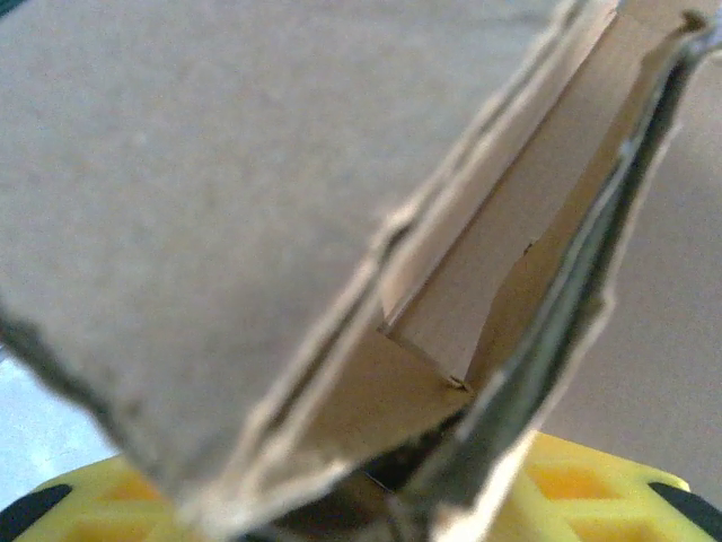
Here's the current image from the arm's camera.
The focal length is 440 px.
Is the point at 61,396 at less than 100 mm from the camera?
Options: No | Yes
No
Of the point at 570,449 and the point at 492,288, which has the smaller depth?
Options: the point at 492,288 | the point at 570,449
the point at 570,449
Has the point at 591,53 got more than 100 mm of space between it and the camera?
Options: No | Yes
Yes
If I'm looking through this camera, how far away is the point at 565,148?
Options: 114 mm | 219 mm | 420 mm | 806 mm
219 mm
